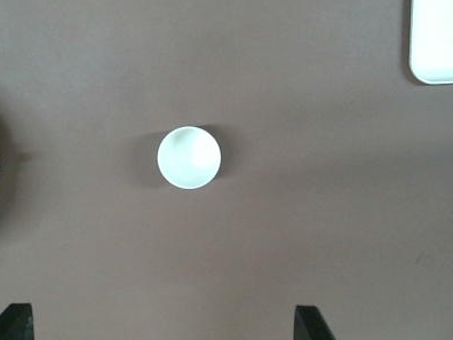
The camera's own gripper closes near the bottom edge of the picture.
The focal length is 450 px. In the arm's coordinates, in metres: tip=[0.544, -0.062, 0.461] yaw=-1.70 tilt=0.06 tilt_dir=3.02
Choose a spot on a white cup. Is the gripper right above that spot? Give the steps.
White cup: pixel (189, 153)
Spot straight below the gripper: (183, 162)
Error right in the picture ≈ 0.008 m
Error up in the picture ≈ 0.011 m
Picture right, in the arm's axes = (cos(yaw), sin(yaw)) = (cos(-1.70), sin(-1.70)) = (-0.129, -0.992)
Picture up, in the arm's axes = (-sin(yaw), cos(yaw)) = (0.992, -0.129)
Move = error right × picture right + error up × picture up = 0.008 × (-0.129, -0.992) + 0.011 × (0.992, -0.129) = (0.010, -0.009) m
Goal = tip + move = (0.544, -0.062) + (0.010, -0.009) = (0.554, -0.071) m
Length of the move = √(0.010² + (-0.009)²) = 0.013 m
Lined up (within 0.02 m)? 0.013 < 0.02, so yes
